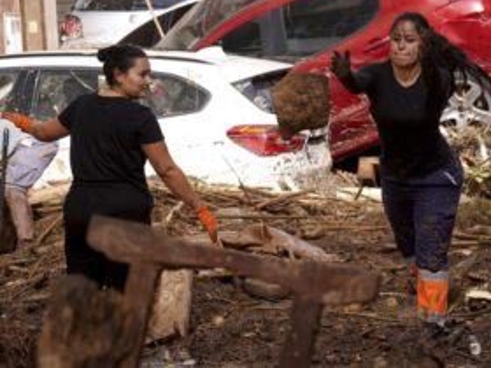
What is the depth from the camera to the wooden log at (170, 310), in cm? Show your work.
Opposite edges: (177, 269), (166, 339)
Physical size across the view ≈ 33.4 cm
Apparent size = √((177 - 166)² + (339 - 269)²) = 71 px
Focal length ≈ 1590 px
Distance from the camera = focal length · physical size / apparent size = 1590 · 33.4 / 71 = 748.0 cm
